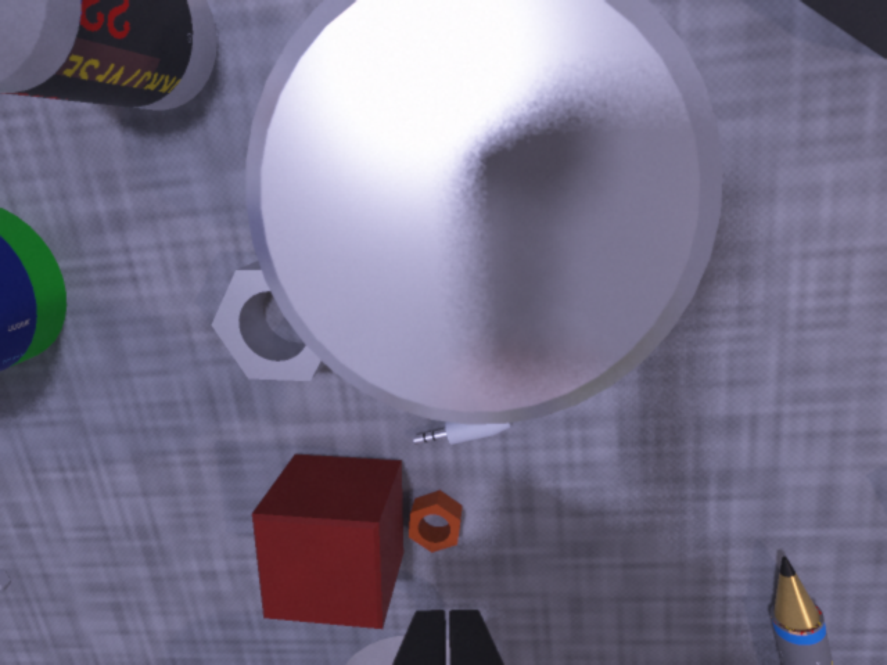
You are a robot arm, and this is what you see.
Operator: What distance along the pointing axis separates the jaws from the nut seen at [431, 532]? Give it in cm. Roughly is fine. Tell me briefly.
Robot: Roughly 9 cm.
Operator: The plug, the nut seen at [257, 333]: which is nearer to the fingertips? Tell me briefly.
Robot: The plug is closer.
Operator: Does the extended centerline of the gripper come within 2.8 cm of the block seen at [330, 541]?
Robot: no
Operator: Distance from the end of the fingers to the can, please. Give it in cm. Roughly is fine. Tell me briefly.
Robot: About 9 cm straight-line.
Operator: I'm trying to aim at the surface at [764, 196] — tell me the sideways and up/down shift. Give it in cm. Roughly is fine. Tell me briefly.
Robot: It needs 10 cm right and 7 cm up.
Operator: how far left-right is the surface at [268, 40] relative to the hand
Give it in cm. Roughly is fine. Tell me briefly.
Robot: 6 cm left.
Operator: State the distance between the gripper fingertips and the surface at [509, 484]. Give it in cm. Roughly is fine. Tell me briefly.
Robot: The fingertips are 11 cm from the surface at [509, 484].
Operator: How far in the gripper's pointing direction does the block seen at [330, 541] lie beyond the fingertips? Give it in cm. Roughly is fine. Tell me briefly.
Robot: 6 cm more.
